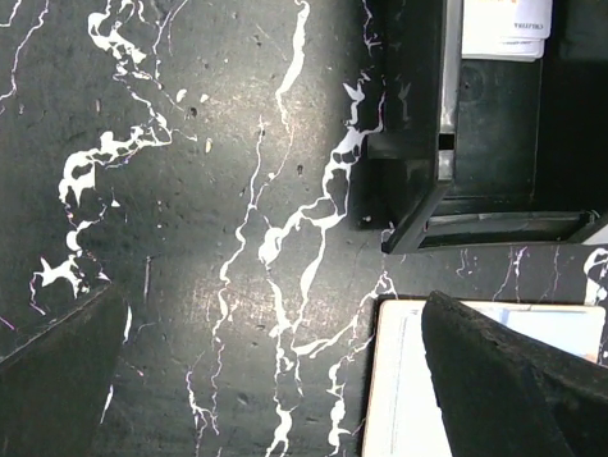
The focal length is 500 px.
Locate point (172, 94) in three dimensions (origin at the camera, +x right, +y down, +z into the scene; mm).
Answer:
(-67, -68, 253)

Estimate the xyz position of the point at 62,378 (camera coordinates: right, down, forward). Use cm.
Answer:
(-5.2, 3.2, 10.4)

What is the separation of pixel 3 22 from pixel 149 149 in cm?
8.8

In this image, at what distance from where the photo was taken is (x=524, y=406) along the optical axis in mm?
89

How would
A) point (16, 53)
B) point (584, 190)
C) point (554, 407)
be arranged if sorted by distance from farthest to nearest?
point (584, 190), point (16, 53), point (554, 407)

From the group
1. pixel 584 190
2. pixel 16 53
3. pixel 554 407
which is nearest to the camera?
pixel 554 407

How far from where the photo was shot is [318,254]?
0.284 m

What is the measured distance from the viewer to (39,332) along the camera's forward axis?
0.336ft

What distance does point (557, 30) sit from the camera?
0.292m

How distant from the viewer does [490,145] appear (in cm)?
30.1

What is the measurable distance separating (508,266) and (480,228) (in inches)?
2.79

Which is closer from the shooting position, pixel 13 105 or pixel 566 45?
pixel 13 105

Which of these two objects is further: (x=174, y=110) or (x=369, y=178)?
(x=369, y=178)

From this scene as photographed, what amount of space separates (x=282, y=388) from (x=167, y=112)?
16.7cm

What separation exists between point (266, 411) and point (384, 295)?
0.317 feet

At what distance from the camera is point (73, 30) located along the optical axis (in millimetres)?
238

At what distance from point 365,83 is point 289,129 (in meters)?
0.050

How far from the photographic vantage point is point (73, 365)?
11.0cm

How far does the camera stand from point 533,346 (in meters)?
0.101

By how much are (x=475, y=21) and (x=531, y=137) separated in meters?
0.078

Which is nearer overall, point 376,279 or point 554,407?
point 554,407

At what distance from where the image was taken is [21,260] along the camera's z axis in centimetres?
24.5

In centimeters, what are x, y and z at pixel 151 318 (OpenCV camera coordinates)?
(-8.2, 4.8, 26.5)
